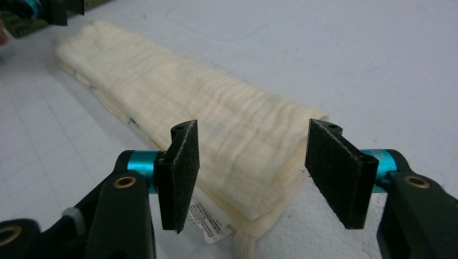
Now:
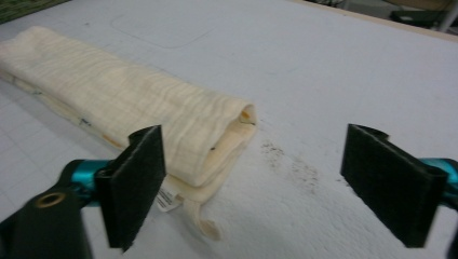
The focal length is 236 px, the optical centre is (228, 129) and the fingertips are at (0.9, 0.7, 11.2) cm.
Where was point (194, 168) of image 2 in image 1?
[252, 198]
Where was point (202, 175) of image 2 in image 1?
[260, 204]
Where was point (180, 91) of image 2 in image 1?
[237, 93]
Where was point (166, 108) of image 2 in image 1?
[220, 113]
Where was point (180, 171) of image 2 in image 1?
[235, 198]
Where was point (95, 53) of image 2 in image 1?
[149, 46]
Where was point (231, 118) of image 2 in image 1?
[302, 134]
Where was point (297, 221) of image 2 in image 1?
out of view
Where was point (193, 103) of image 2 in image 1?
[253, 109]
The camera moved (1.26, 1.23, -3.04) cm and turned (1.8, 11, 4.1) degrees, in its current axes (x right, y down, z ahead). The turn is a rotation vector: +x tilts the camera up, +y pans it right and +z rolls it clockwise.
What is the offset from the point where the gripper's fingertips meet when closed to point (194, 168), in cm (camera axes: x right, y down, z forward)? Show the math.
Match in image 1: (252, 198)
Lens distortion: small
With the camera's turn undone = (252, 198) rotated by (-1.8, -11, -4.1) degrees = (212, 206)
Disparity in y = 206 − 168 = 38 px
Pixels from centre = 206 − 129 = 77 px
Depth = (focal length × move down − pixels from centre × move ahead) ÷ disparity = (236 × 1.23 − 77 × (-3.04)) ÷ 38 = (290.28 − (-234.08)) ÷ 38 = 524.36 ÷ 38 = 13.8 cm
Right of the camera = (x − centre x) × depth ÷ focal length = (194 − 228) × 13.8 ÷ 236 = -2.0 cm
Down from the camera = (y − centre y) × depth ÷ focal length = (168 − 129) × 13.8 ÷ 236 = 2.3 cm
From the fingertips = (right, down, depth) − fingertips = (-2.0, 2.3, 13.8) − (0.9, 0.7, 11.2) = (-2.9, 1.6, 2.6) cm
Between the fingers? no
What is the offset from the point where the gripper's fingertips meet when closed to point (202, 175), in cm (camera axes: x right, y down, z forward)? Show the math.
Match in image 1: (260, 204)
Lens distortion: small
With the camera's turn undone = (260, 204) rotated by (-1.8, -11, -4.1) degrees = (220, 211)
Disparity in y = 211 − 175 = 36 px
Pixels from centre = 211 − 129 = 82 px
Depth = (focal length × move down − pixels from centre × move ahead) ÷ disparity = (236 × 1.23 − 82 × (-3.04)) ÷ 36 = (290.28 − (-249.28)) ÷ 36 = 539.56 ÷ 36 = 15.0 cm
Right of the camera = (x − centre x) × depth ÷ focal length = (202 − 228) × 15.0 ÷ 236 = -1.7 cm
Down from the camera = (y − centre y) × depth ÷ focal length = (175 − 129) × 15.0 ÷ 236 = 2.9 cm
From the fingertips = (right, down, depth) − fingertips = (-1.7, 2.9, 15.0) − (0.9, 0.7, 11.2) = (-2.6, 2.2, 3.8) cm
Between the fingers? no
